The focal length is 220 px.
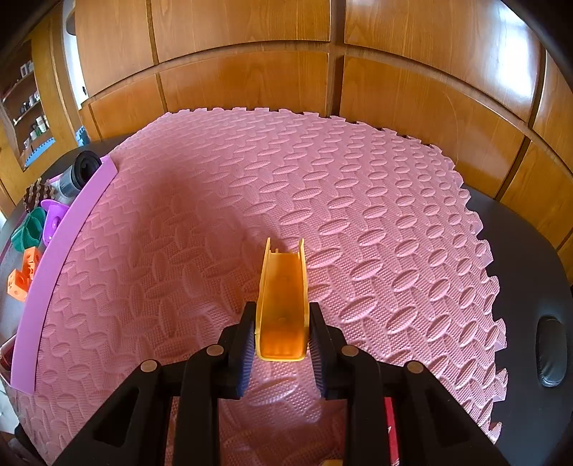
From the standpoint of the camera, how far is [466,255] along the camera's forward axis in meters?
0.15

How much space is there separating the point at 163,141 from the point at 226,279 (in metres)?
0.28

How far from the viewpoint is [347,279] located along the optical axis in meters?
0.14

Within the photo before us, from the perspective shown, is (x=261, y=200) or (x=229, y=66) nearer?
(x=261, y=200)

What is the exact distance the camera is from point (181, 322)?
124 mm

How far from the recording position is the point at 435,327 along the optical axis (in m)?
0.12

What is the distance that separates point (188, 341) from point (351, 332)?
0.10 metres

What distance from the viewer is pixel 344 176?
212 mm

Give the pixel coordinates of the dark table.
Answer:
[530,251]

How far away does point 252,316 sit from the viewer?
10.5 centimetres

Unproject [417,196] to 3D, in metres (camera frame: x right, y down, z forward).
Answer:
(0.143, -0.057, 0.198)

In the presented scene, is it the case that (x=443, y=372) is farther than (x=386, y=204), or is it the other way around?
(x=386, y=204)

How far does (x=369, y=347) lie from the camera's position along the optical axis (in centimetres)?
11.5

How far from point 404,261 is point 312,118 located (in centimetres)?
27.7

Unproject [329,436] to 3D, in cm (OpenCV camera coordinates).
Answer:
(2.5, 9.8, 8.4)

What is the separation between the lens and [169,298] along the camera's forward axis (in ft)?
0.44

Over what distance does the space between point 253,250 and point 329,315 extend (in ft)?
0.23

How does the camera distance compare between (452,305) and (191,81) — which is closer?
(452,305)
